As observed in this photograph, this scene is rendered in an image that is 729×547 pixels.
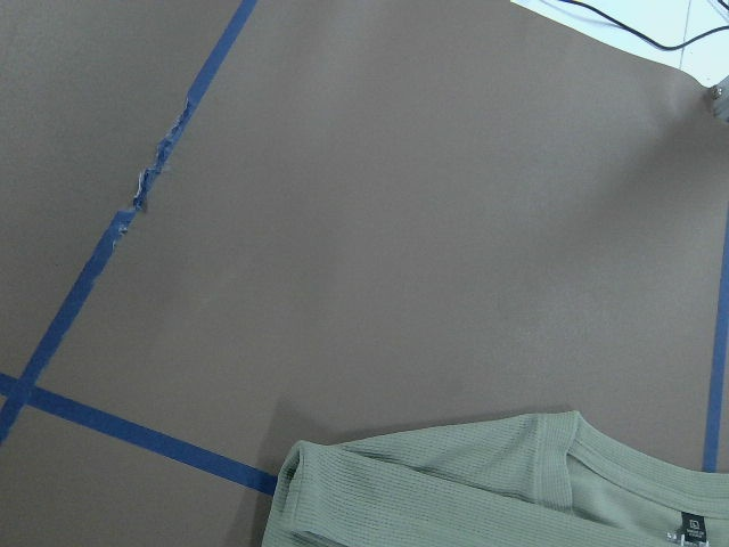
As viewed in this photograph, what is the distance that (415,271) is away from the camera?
0.341 m

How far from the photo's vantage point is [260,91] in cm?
36.0

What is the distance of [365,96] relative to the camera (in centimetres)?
37.5

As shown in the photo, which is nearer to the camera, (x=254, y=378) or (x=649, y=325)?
(x=254, y=378)

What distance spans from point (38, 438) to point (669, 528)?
0.362m

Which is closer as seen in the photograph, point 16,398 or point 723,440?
point 16,398

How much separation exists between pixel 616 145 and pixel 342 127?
0.696ft

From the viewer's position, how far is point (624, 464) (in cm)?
32.6

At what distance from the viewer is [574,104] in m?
0.409

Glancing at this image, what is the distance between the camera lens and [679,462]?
33.4 cm

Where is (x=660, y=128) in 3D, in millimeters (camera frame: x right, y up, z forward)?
(233, 117, 418)

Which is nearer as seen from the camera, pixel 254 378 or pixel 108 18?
pixel 254 378

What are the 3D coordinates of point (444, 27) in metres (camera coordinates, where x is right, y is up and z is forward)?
(0.061, 0.192, 0.409)

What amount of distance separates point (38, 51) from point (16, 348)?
0.192m

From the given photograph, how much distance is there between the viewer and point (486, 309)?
1.122ft

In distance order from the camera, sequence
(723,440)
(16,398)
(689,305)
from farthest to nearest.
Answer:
1. (689,305)
2. (723,440)
3. (16,398)

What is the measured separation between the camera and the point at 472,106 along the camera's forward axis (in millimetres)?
390

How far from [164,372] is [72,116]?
172 mm

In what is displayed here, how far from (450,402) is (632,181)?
0.223 metres

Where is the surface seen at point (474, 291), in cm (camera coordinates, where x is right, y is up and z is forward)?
(7.1, -0.9, 34.4)

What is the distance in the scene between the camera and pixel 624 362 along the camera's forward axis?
34.8 cm

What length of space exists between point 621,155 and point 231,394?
0.330 meters

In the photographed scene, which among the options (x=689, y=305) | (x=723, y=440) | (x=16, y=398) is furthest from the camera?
(x=689, y=305)
